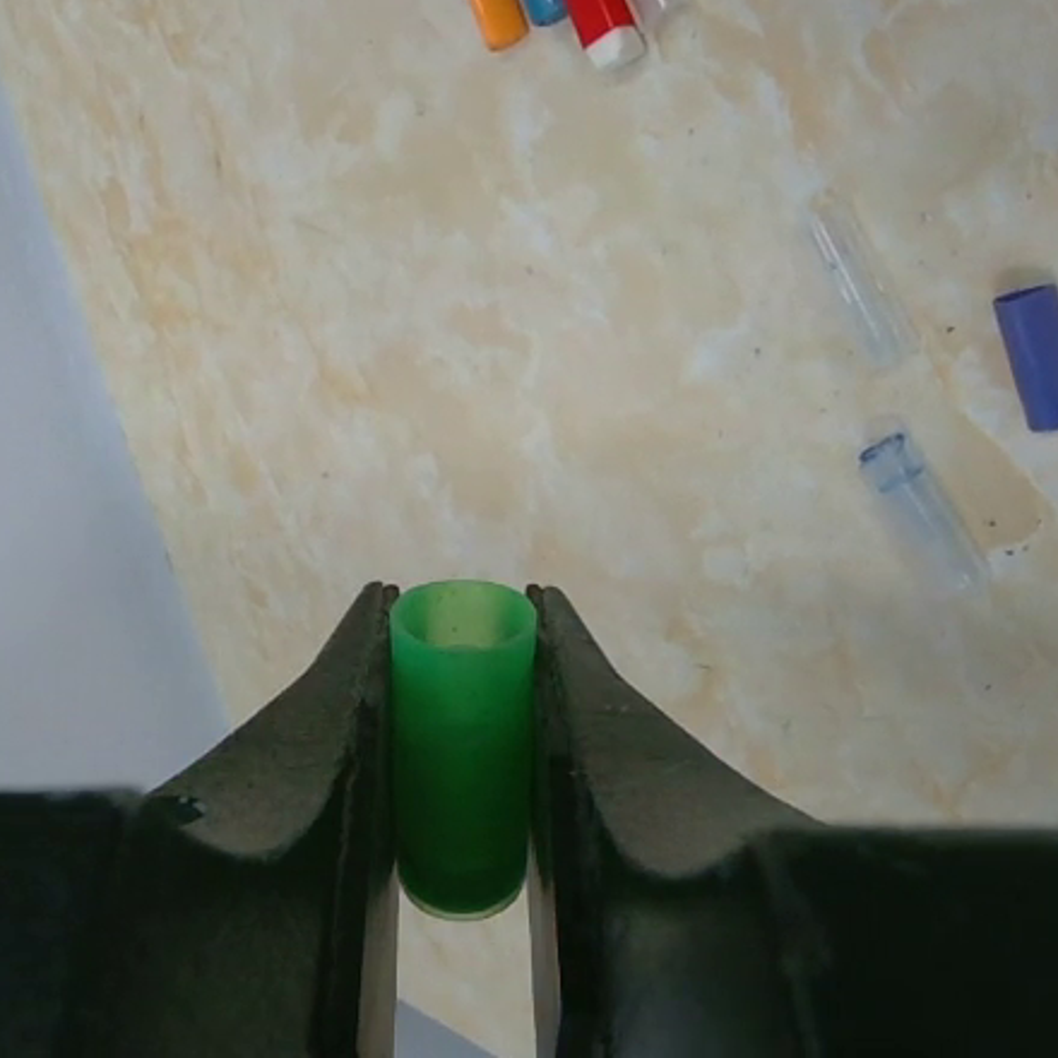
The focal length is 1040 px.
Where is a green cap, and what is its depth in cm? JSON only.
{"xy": [462, 746], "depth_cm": 10.7}
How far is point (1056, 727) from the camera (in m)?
0.257
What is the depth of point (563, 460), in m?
0.344
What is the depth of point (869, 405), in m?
0.260
